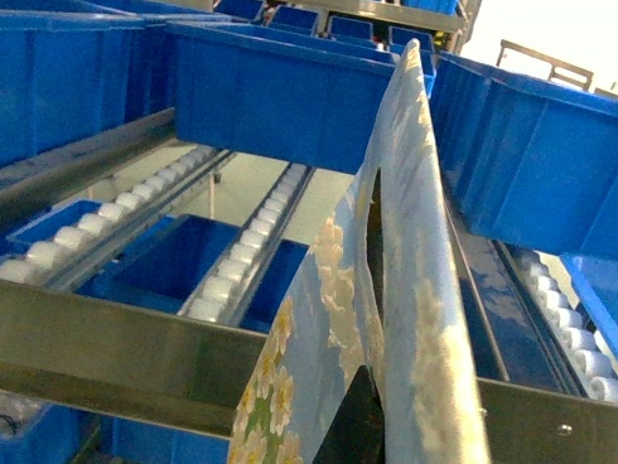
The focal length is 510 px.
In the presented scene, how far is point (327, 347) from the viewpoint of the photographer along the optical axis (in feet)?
0.418

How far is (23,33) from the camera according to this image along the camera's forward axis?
0.502 metres

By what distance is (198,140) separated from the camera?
764mm

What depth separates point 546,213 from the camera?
505 millimetres

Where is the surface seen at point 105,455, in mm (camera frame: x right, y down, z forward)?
(-349, 386, 859)

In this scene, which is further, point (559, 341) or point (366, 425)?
point (559, 341)

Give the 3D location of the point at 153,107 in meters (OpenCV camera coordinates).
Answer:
(-0.232, -0.186, 0.783)

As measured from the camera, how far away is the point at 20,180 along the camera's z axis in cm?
49.3

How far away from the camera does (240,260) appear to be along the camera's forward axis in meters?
0.487

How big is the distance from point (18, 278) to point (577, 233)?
20.80 inches

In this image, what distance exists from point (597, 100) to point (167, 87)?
1.952ft

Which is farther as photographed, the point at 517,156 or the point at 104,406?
the point at 517,156

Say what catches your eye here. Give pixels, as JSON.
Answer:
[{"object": "glossy flower-printed gift bag", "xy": [408, 332]}]

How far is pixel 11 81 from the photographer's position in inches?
19.88

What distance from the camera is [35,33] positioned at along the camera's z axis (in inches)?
20.30

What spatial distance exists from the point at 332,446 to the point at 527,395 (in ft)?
0.909

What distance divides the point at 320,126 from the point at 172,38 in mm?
245

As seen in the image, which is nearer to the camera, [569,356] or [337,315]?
[337,315]
